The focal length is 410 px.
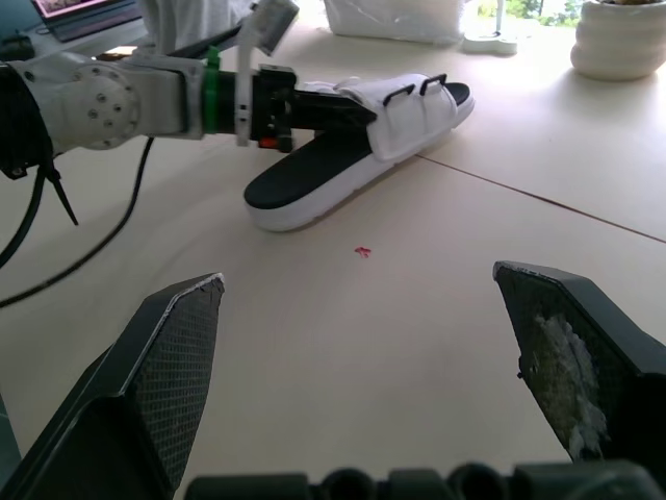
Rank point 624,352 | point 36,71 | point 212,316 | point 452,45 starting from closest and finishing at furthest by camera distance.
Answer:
point 624,352, point 212,316, point 36,71, point 452,45

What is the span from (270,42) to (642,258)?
28.0 centimetres

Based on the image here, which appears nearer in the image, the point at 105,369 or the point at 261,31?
the point at 105,369

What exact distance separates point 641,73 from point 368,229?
0.327 metres

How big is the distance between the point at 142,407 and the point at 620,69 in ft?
1.595

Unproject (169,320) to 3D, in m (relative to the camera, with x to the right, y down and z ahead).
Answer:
(-0.029, 0.012, 0.073)

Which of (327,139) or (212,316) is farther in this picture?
(327,139)

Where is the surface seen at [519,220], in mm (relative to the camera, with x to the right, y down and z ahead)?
(126, -21, 270)

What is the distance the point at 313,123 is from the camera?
1.014 ft

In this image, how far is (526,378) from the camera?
8.5 cm

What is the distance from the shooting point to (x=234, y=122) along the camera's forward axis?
0.305 meters

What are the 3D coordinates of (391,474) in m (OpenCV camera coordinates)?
(0.009, 0.032, 0.058)

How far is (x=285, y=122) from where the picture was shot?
0.305 metres

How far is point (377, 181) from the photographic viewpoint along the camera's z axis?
0.321 metres

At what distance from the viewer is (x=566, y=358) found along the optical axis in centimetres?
7.1

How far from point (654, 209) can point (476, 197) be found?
0.111 meters

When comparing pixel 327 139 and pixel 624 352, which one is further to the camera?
pixel 327 139

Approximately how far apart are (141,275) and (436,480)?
280mm

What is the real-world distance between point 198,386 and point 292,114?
10.13 inches

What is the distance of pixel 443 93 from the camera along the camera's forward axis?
1.085 feet

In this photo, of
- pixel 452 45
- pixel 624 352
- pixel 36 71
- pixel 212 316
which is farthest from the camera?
pixel 452 45

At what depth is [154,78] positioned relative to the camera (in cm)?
28.0

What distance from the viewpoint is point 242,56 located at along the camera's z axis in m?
0.285
